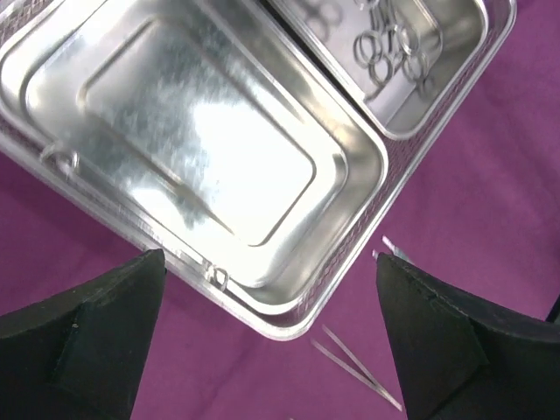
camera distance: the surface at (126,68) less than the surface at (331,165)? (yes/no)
yes

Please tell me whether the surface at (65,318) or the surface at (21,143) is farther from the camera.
the surface at (21,143)

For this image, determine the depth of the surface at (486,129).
16.1 in

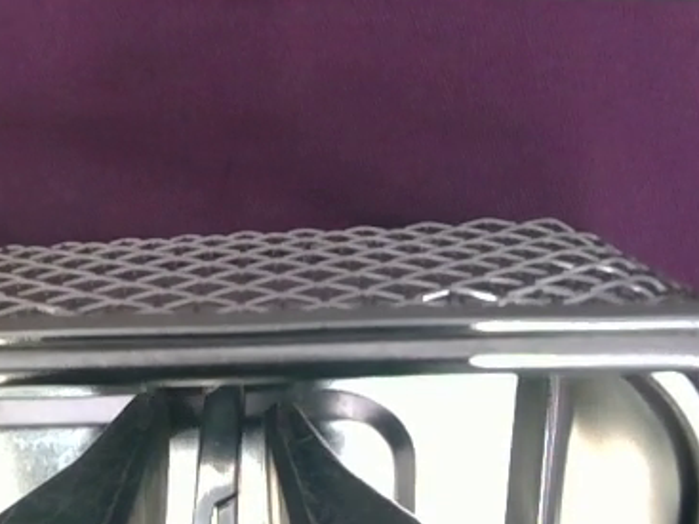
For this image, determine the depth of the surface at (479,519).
6.5 in

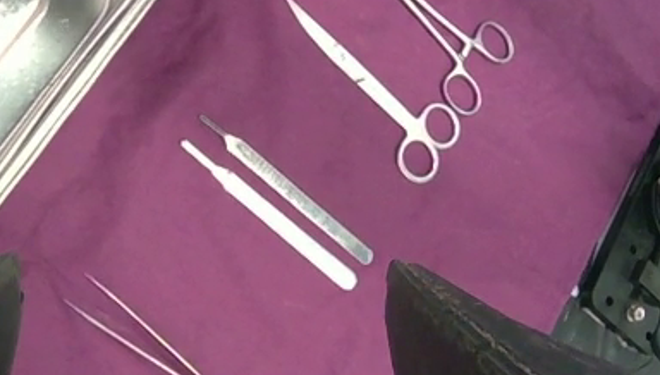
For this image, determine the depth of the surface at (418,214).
17.5 in

